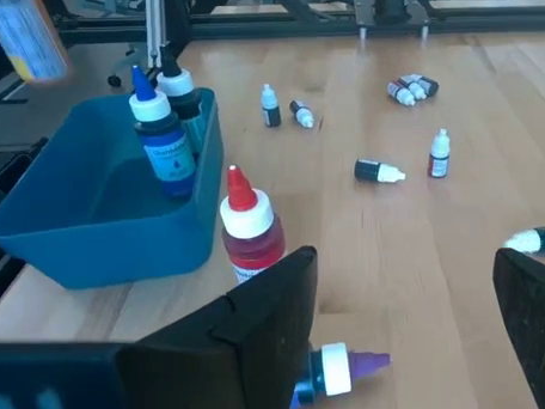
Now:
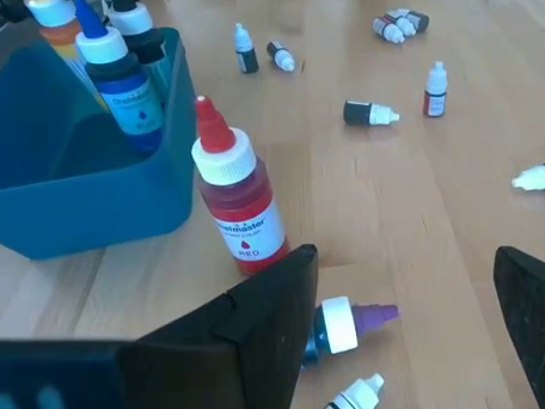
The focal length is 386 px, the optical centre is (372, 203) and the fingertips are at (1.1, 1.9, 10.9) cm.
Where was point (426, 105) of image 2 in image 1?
[430, 167]
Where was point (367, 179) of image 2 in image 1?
[371, 233]
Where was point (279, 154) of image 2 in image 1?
[293, 205]
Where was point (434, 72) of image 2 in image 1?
[438, 138]
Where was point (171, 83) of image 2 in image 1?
[204, 139]
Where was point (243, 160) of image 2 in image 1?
[263, 218]
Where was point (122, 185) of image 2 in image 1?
[155, 230]
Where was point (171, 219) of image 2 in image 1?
[192, 260]
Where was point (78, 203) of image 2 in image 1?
[115, 244]
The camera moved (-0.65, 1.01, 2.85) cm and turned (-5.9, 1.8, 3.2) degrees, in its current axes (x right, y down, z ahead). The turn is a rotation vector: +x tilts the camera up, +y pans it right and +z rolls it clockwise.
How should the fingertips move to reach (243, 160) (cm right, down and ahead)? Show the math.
In image 1: (263, 218)
Lens distortion: small
With the camera's turn undone = (263, 218) rotated by (5.9, -1.8, -3.2) degrees = (250, 185)
Parallax in y = 185 - 160 = 25 px
Pixels from centre = 185 - 203 = -18 px
Depth = (focal length * move down - pixels from centre * move ahead) / parallax = (386 * 1.01 - (-18) * 2.85) / 25 = (389.86 - (-51.3)) / 25 = 441.16 / 25 = 17.6 cm
Right of the camera = (x - centre x) * depth / focal length = (243 - 372) * 17.6 / 386 = -5.9 cm
Down from the camera = (y - centre y) * depth / focal length = (160 - 203) * 17.6 / 386 = -2.0 cm
Offset = (right, down, depth) - fingertips = (-5.9, -2.0, 17.6) - (1.1, 1.9, 10.9) = (-7.0, -3.9, 6.7) cm
Between the fingers? no
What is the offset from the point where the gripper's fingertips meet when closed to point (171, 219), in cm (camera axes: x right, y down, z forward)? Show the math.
In image 1: (192, 260)
Lens distortion: small
With the camera's turn undone = (192, 260) rotated by (5.9, -1.8, -3.2) degrees = (182, 231)
Parallax in y = 231 - 219 = 12 px
Pixels from centre = 231 - 203 = 28 px
Depth = (focal length * move down - pixels from centre * move ahead) / parallax = (386 * 1.01 - 28 * 2.85) / 12 = (389.86 - 79.8) / 12 = 310.06 / 12 = 25.8 cm
Right of the camera = (x - centre x) * depth / focal length = (171 - 372) * 25.8 / 386 = -13.4 cm
Down from the camera = (y - centre y) * depth / focal length = (219 - 203) * 25.8 / 386 = 1.1 cm
Offset = (right, down, depth) - fingertips = (-13.4, 1.1, 25.8) - (1.1, 1.9, 10.9) = (-14.5, -0.8, 14.9) cm
Between the fingers? no
